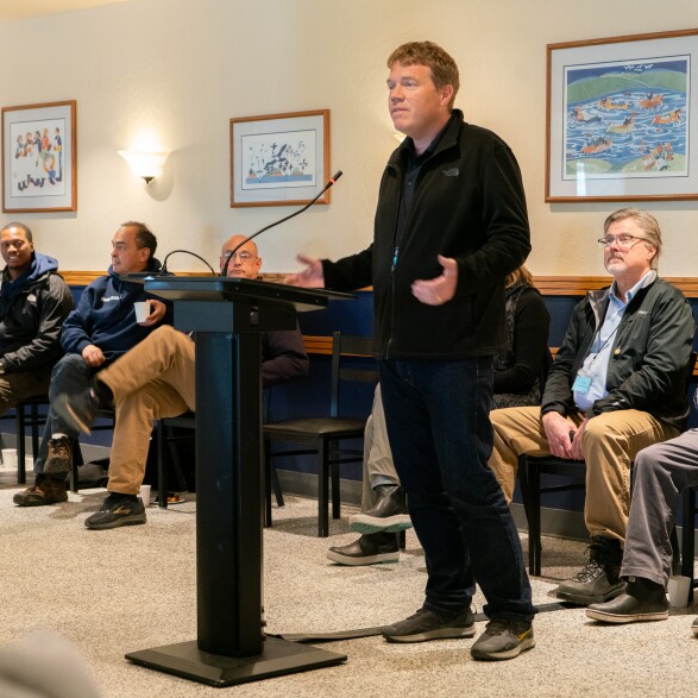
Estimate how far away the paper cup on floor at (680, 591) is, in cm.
387.7
